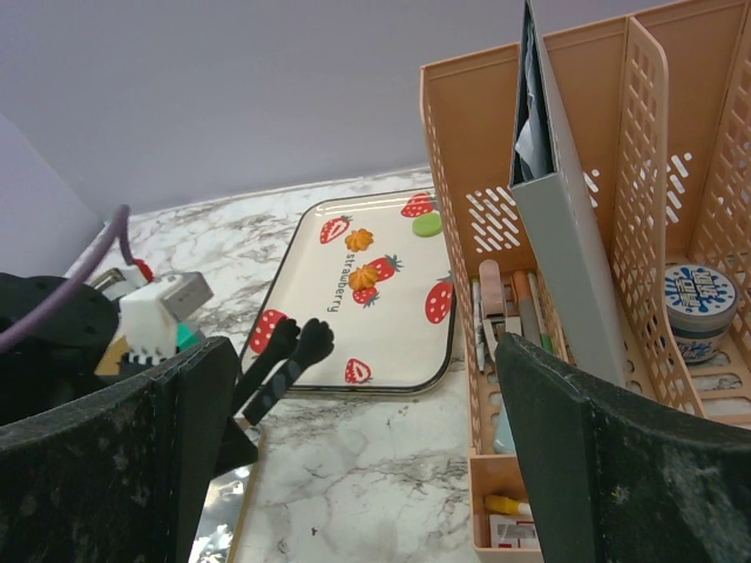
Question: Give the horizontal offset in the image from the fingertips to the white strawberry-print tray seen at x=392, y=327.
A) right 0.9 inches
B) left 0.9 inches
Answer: A

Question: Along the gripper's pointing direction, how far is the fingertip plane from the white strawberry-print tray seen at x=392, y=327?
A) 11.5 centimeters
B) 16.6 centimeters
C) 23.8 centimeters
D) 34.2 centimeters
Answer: C

